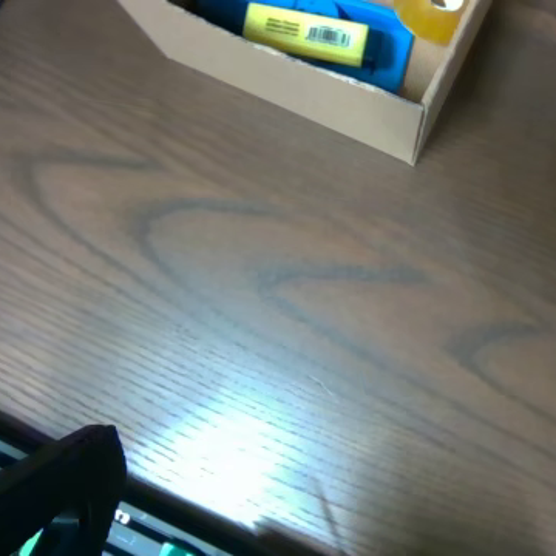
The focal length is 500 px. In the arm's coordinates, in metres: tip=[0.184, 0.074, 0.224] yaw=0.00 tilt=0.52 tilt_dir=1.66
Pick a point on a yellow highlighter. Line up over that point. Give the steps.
Yellow highlighter: at (311, 36)
Going straight down, the gripper lands at: (371, 361)
Gap right in the image ≈ -0.037 m
Gap up in the image ≈ 0.198 m
Image right, in the arm's axes = (cos(yaw), sin(yaw)) = (cos(0.00), sin(0.00)) = (1.000, 0.000)
Image up, in the arm's axes = (-sin(yaw), cos(yaw)) = (0.000, 1.000)
Move = gap right × image right + gap up × image up = -0.037 × (1.000, 0.000) + 0.198 × (0.000, 1.000) = (-0.037, 0.198) m
Target = tip + move = (0.184, 0.074) + (-0.037, 0.198) = (0.147, 0.272) m
Distance to move = √((-0.037)² + 0.198²) = 0.201 m
Already lined up (within 0.02 m)? 0.201 ≥ 0.02, so no
